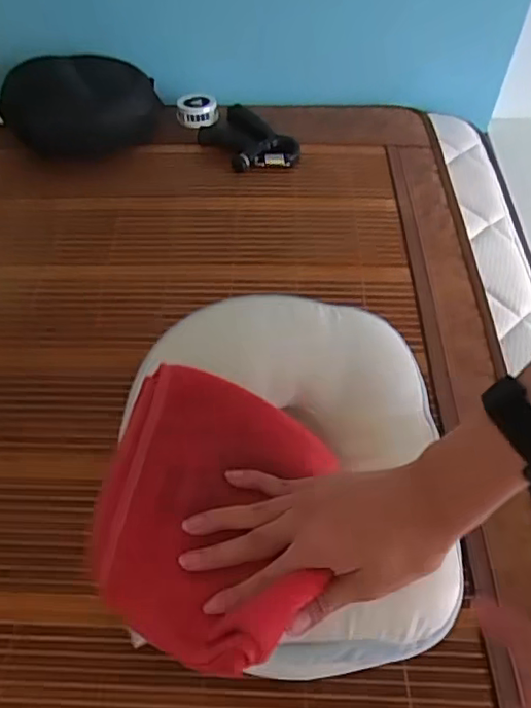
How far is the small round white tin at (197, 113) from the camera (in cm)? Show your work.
Opposite edges: (176, 111), (219, 111)
Actual span ≈ 6.4 cm
Span in pixels = 219 - 176 = 43 px
Focal length ≈ 590 px
Depth = focal length × actual span / span in pixels = 590 × 6.4 / 43 = 87.8 cm
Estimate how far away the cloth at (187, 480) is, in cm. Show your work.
Opposite edges: (266, 400), (165, 653)
Actual span ≈ 18.3 cm
Span in pixels = √((266 - 165)² + (653 - 400)²) = 272 px
Depth = focal length × actual span / span in pixels = 590 × 18.3 / 272 = 39.7 cm
